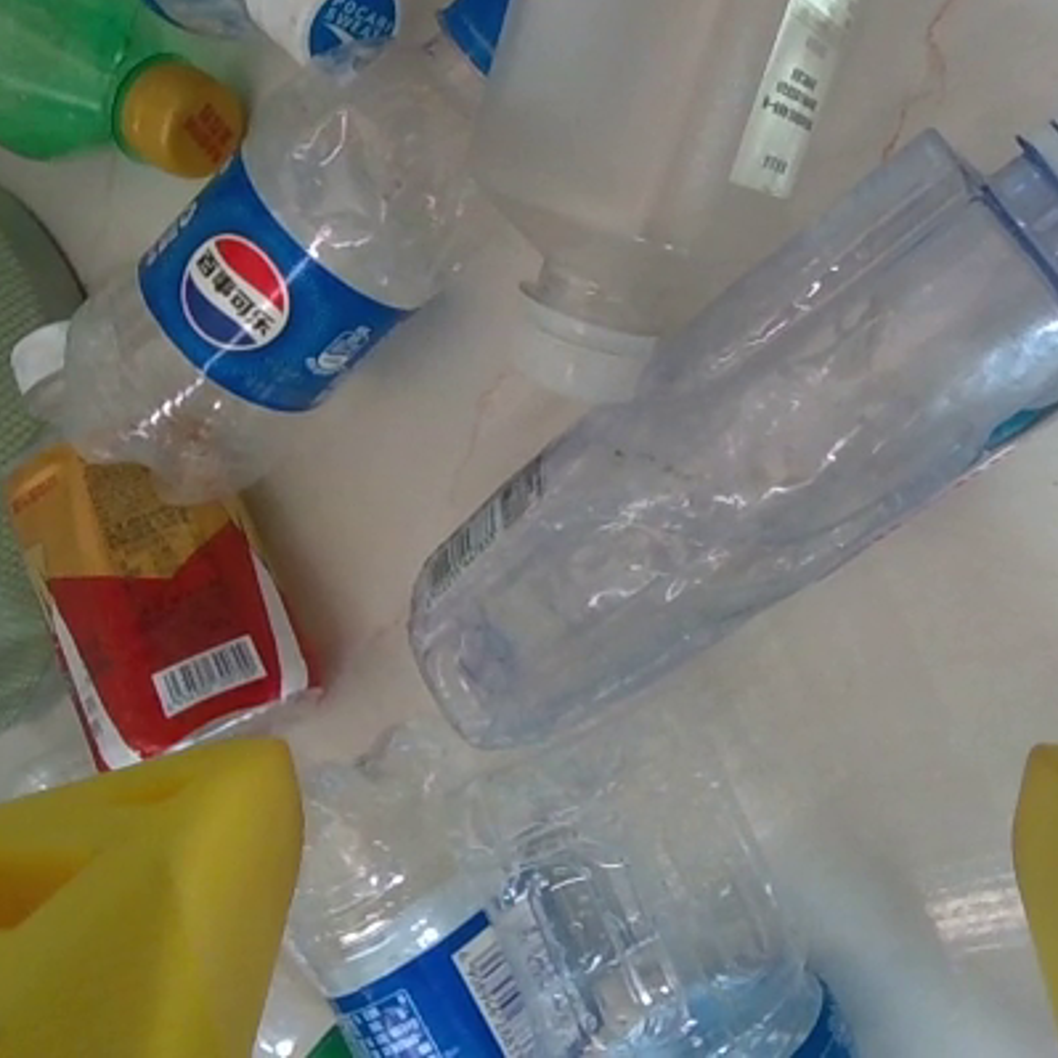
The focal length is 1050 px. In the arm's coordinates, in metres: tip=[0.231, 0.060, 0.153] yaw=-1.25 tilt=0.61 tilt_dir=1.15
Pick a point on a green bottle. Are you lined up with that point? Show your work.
Green bottle: pixel (9, 30)
Spot straight below the gripper: (965, 539)
Error right in the picture ≈ -0.246 m
Error up in the picture ≈ 0.127 m
Picture right, in the arm's axes = (cos(yaw), sin(yaw)) = (cos(-1.25), sin(-1.25)) = (0.315, -0.949)
Picture up, in the arm's axes = (-sin(yaw), cos(yaw)) = (0.949, 0.315)
Move = error right × picture right + error up × picture up = -0.246 × (0.315, -0.949) + 0.127 × (0.949, 0.315) = (0.043, 0.273) m
Goal = tip + move = (0.231, 0.060) + (0.043, 0.273) = (0.274, 0.333) m
Length of the move = √(0.043² + 0.273²) = 0.276 m
Lined up (within 0.02 m)? 0.276 ≥ 0.02, so no
